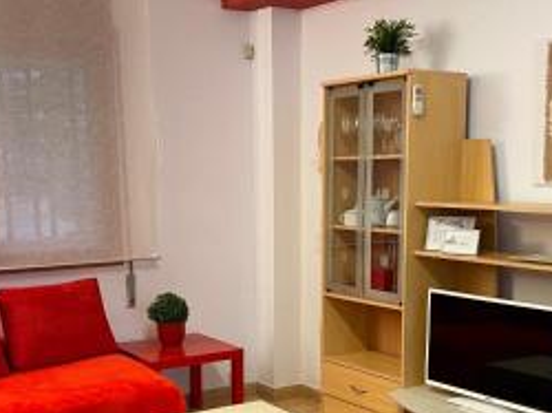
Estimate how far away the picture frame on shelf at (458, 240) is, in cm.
369.3
